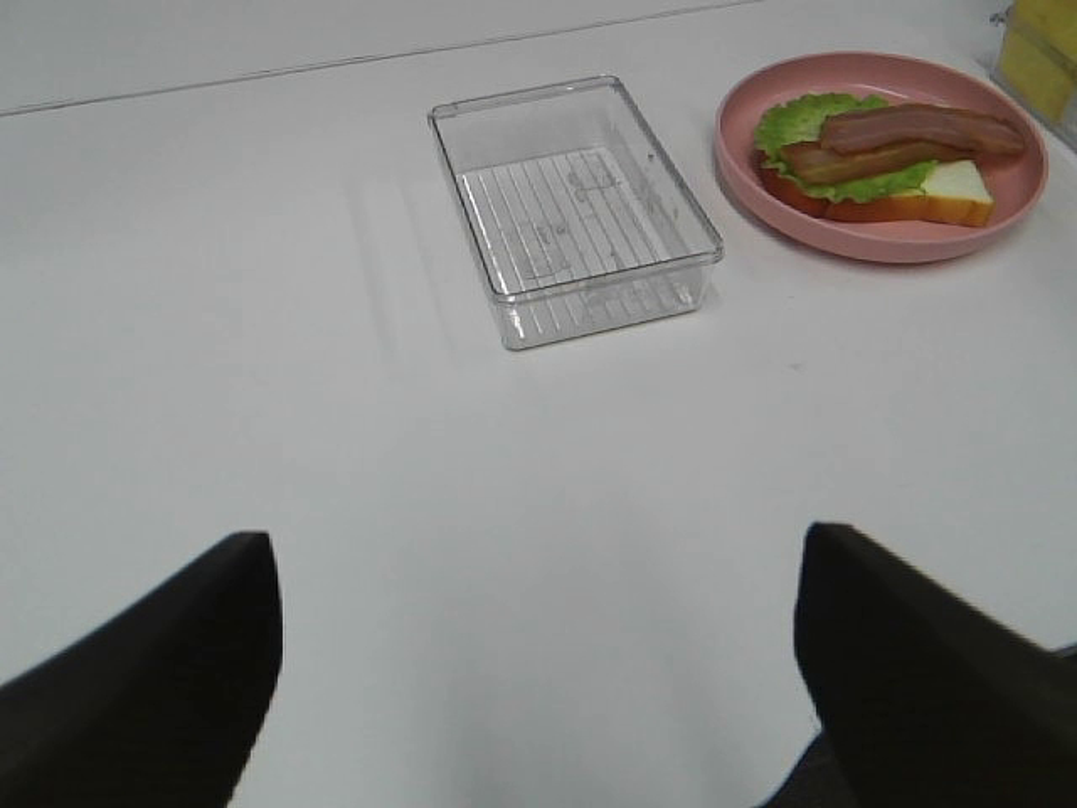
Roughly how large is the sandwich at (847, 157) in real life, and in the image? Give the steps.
Real size ≈ 14.0 cm
Opposite edges: (756, 149), (980, 170)
Size in pixels = √((980 - 756)² + (170 - 149)²) = 225 px
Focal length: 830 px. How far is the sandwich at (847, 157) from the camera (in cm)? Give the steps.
Depth = focal length × real size / size in pixels = 830 × 14.0 / 225 = 51.6 cm
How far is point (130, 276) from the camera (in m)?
0.52
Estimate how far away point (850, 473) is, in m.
0.42
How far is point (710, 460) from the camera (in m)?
0.42
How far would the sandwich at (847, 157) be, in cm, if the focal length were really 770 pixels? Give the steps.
Depth = focal length × real size / size in pixels = 770 × 14.0 / 225 = 47.9 cm
